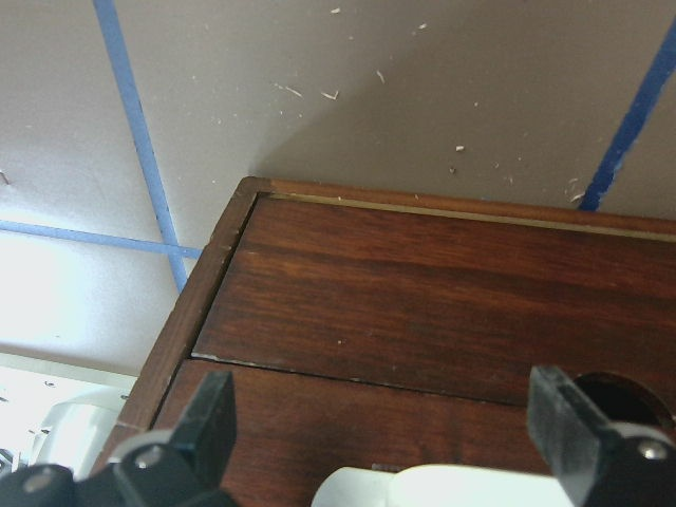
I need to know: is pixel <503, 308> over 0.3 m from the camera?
No
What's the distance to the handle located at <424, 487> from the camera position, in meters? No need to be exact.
0.16 m
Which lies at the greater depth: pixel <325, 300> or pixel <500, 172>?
Pixel <500, 172>
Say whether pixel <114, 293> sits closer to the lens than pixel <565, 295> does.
No
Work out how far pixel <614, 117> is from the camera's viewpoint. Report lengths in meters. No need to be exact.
0.22 m
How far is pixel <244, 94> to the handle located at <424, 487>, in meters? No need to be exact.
0.19 m
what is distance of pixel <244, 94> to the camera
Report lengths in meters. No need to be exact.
0.24 m
